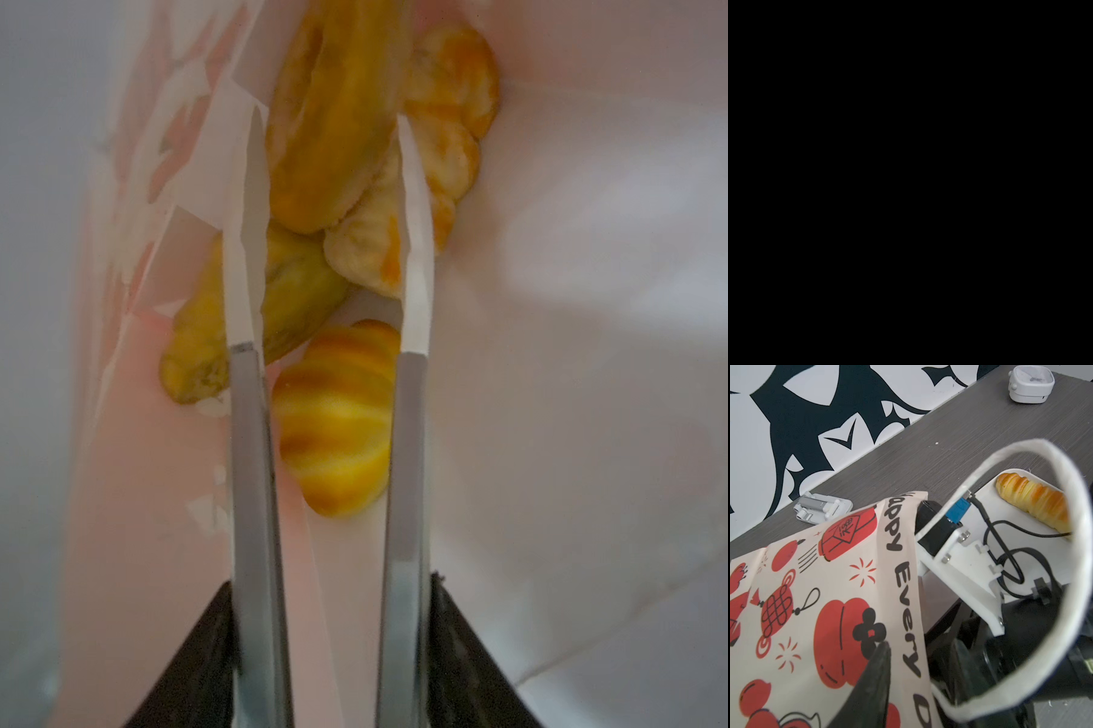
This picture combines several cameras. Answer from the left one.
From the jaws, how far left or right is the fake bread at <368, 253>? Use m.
0.016 m right, more or less.
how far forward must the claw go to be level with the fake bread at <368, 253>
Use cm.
10.5 cm or so.
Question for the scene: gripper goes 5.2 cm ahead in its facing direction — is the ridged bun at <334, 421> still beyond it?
yes
